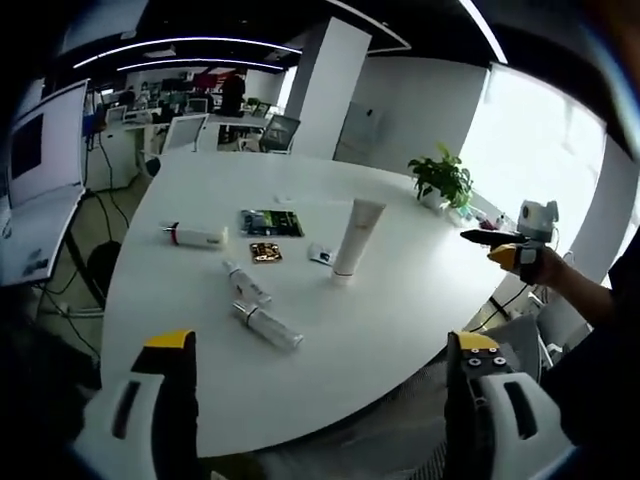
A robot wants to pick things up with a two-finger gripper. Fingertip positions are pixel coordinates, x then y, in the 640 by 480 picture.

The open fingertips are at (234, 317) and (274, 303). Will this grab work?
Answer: Yes

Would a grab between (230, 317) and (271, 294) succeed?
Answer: Yes

